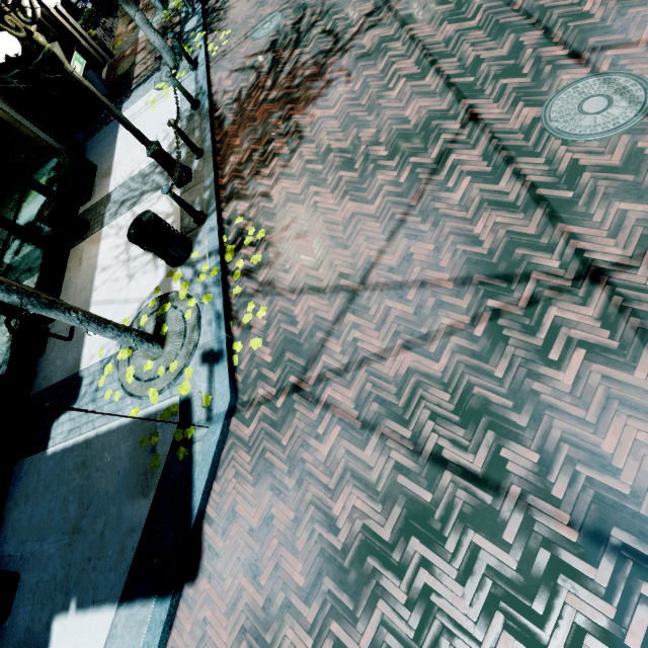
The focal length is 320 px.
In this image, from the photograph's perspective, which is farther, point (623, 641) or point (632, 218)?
point (632, 218)

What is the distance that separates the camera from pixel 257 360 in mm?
4547

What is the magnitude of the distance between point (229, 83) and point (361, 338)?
790cm

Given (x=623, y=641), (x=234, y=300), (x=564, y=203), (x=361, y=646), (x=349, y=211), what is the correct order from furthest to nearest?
(x=234, y=300) > (x=349, y=211) > (x=564, y=203) > (x=361, y=646) > (x=623, y=641)

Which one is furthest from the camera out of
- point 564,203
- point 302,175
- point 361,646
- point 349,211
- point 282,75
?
point 282,75

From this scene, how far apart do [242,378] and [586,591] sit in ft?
13.0

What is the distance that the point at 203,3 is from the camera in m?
11.0

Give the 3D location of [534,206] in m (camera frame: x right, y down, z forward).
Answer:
(2.37, -1.33, 3.66)

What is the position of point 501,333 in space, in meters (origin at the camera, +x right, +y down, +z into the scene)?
(1.83, 0.10, 3.33)

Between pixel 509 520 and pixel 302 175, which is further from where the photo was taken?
pixel 302 175

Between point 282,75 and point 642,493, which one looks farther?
point 282,75

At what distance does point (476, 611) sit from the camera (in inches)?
104

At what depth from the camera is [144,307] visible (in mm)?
5887

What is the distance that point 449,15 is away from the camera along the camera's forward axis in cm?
546

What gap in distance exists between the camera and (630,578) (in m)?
2.37

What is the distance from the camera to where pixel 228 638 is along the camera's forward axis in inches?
134

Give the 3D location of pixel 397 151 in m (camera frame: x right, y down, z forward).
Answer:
(1.10, -2.58, 4.85)

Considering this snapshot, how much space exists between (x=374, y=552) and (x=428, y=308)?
257 centimetres

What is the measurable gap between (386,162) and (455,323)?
279cm

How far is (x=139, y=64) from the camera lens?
37.3 feet

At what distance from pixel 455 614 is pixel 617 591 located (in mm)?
1193

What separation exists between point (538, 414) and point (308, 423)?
2360mm

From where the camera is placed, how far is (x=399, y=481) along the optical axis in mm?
3236
